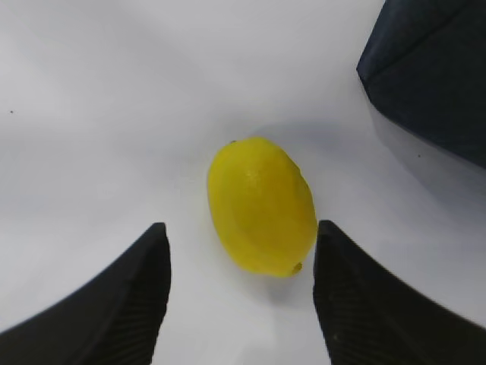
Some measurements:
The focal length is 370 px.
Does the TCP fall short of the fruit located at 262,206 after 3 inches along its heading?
no
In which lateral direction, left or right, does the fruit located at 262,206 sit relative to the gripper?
right
